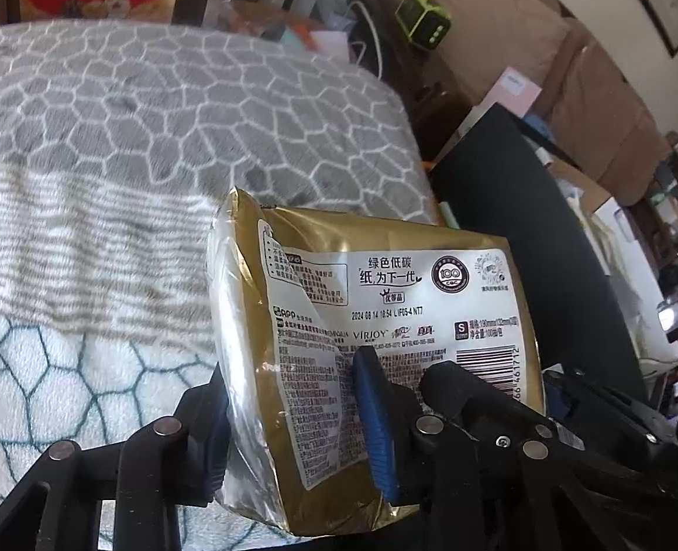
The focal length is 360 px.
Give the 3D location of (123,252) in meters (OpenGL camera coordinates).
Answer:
(-0.104, 0.011, -0.153)

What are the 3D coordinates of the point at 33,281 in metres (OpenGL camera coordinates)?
(-0.141, -0.004, -0.124)

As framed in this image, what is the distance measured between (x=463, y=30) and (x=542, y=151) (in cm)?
63.6

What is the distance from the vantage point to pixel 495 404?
10.7 centimetres

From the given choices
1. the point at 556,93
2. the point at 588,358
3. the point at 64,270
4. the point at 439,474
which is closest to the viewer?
the point at 439,474

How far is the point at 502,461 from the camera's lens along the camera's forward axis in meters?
0.071

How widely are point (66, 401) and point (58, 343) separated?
0.085ft

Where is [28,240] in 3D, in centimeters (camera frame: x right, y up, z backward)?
(-15.3, 1.7, -13.1)

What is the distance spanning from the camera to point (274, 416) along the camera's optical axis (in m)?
0.085

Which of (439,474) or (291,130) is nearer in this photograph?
(439,474)

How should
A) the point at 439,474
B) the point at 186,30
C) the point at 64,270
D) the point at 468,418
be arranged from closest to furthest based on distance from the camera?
the point at 439,474 → the point at 468,418 → the point at 64,270 → the point at 186,30

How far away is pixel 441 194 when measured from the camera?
374mm

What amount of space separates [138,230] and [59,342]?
0.231 feet

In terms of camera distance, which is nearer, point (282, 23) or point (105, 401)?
point (105, 401)

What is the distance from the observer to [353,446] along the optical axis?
107 millimetres

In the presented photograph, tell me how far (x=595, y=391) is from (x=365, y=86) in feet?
1.088

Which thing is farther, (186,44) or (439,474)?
(186,44)

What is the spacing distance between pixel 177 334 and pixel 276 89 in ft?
0.717

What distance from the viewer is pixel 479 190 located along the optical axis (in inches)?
13.10

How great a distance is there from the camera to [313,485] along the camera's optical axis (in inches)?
3.59

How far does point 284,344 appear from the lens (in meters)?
0.093

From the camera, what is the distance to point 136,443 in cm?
6.5

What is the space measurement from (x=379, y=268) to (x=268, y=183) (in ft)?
0.369
